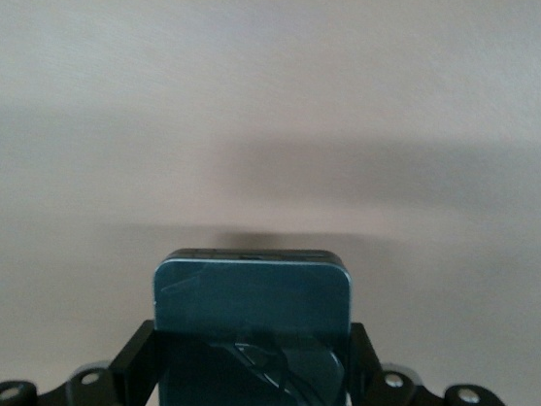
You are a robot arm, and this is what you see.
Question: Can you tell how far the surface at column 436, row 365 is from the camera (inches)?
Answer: 8.0 in.

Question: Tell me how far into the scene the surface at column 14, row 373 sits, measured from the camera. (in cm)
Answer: 21.3 cm.

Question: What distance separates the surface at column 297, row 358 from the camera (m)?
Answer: 0.139 m.

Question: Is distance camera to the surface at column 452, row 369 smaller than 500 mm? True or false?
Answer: True.

